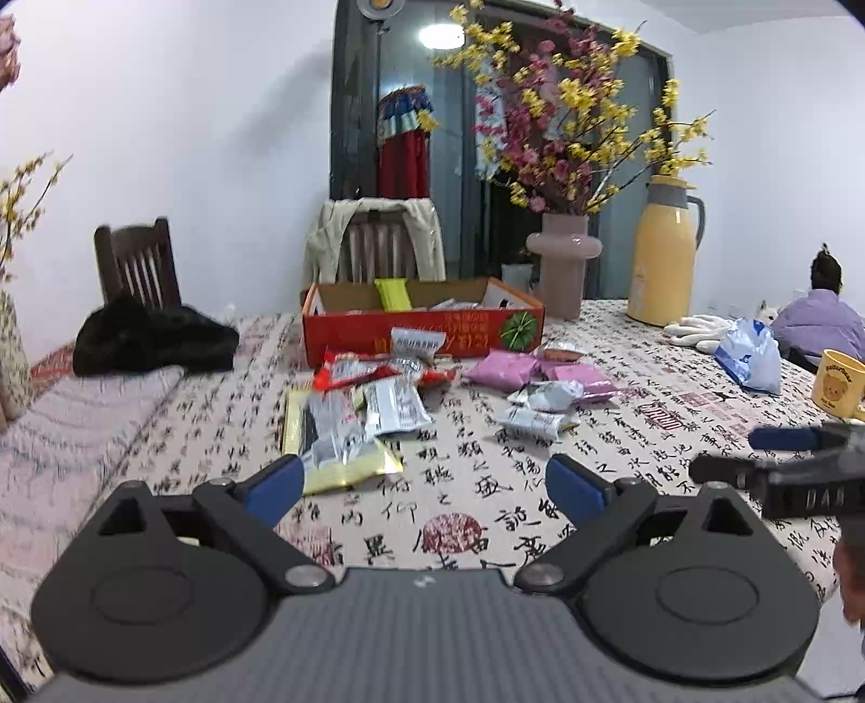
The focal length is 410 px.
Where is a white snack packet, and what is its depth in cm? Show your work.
Pixel: (394, 406)
Edge pixels: (366, 409), (421, 400)
Size in the image = √((421 − 366)² + (409 − 400)²) = 56 px
Physical size ≈ 5.1 cm
Distance = focal length × physical size ÷ size in the image = 410 × 5.1 ÷ 56 = 37.3 cm
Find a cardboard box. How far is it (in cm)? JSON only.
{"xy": [344, 316], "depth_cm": 47.7}
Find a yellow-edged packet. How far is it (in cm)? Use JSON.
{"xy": [373, 459], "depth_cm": 28.9}
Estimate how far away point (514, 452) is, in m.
0.331
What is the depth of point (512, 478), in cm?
29.7
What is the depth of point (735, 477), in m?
0.145
